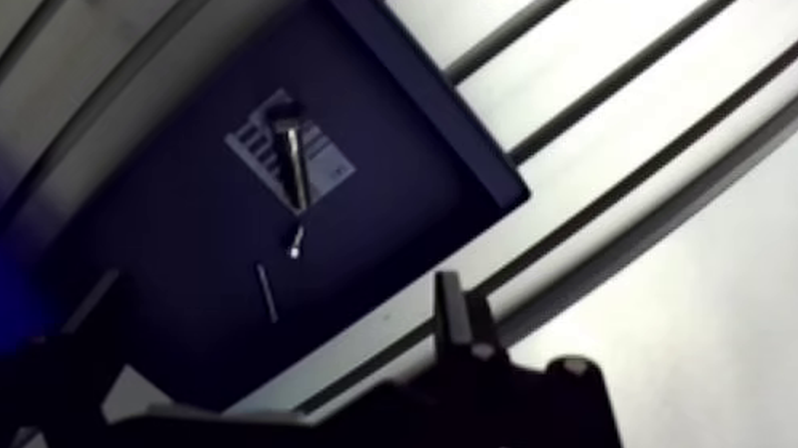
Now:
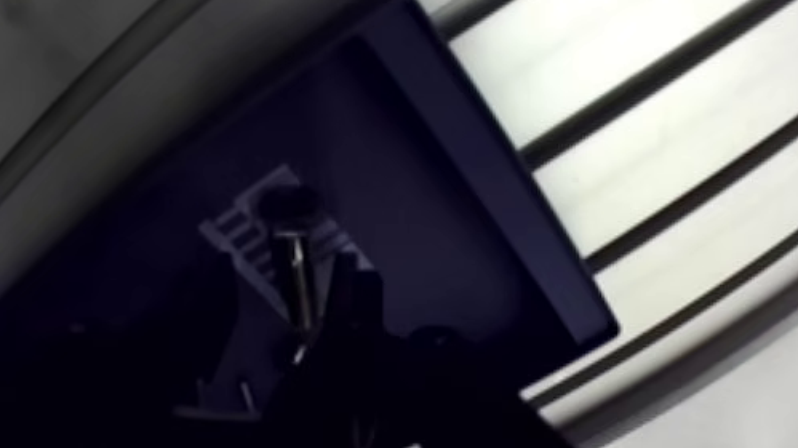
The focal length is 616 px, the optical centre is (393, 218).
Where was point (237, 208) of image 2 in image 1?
[250, 122]
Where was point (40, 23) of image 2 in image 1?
[112, 5]
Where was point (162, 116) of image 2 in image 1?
[198, 63]
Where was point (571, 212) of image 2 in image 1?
[490, 115]
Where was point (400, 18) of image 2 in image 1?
out of view
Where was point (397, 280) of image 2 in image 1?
[366, 171]
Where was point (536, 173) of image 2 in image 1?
[458, 86]
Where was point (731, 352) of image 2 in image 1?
[651, 234]
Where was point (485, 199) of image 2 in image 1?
[412, 92]
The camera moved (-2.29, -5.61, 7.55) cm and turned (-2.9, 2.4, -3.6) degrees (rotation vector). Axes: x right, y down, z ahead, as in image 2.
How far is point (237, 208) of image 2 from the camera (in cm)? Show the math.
Match in image 1: (250, 122)
Lens distortion: small
With the camera's turn undone = (250, 122) rotated by (2.9, -2.4, 3.6) degrees = (228, 79)
Disparity in y = 79 - 208 = -129 px
Pixels from centre = 79 - 218 = -139 px
Depth = (focal length * move down - pixels from centre * move ahead) / disparity = (616 * (-5.61) - (-139) * 7.55) / (-129) = (-3455.76 - (-1049.45)) / (-129) = -2406.31 / (-129) = 18.7 cm
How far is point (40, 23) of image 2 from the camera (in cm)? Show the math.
Match in image 1: (112, 5)
Lens distortion: too large to triangulate
Depth ~ 15.3 cm
